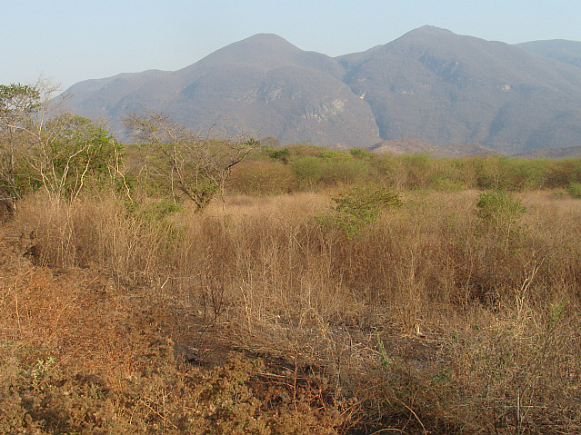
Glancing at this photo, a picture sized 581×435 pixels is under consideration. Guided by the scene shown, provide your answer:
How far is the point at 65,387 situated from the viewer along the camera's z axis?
278 centimetres

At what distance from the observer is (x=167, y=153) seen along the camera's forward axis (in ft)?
32.8

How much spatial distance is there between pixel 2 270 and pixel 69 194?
18.6 ft

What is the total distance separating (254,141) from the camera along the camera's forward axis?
10696mm

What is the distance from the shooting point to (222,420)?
2286 millimetres

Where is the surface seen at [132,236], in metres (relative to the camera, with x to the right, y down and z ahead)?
(-2.38, 0.29, 6.63)

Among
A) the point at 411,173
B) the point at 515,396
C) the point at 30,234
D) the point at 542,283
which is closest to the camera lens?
the point at 515,396

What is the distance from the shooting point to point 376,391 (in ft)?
9.97

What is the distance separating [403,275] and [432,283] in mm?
597

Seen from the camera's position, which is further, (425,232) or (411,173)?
(411,173)

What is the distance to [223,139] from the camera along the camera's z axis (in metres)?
10.4

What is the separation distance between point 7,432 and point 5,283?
7.27 feet

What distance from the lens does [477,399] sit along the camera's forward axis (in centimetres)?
268

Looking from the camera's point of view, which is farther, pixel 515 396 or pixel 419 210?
pixel 419 210

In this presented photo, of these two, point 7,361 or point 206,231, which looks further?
point 206,231

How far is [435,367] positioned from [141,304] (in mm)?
3010

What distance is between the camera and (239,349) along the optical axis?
412 centimetres

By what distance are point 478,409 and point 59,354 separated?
305 cm

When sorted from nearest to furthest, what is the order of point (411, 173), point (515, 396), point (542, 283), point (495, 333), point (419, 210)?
point (515, 396) → point (495, 333) → point (542, 283) → point (419, 210) → point (411, 173)

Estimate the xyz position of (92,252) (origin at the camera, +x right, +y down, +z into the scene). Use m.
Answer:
(-3.19, 0.56, 7.10)

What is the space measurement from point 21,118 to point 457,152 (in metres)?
77.4

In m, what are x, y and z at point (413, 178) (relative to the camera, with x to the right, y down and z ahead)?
(6.45, -2.06, 23.54)

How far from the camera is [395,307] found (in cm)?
518
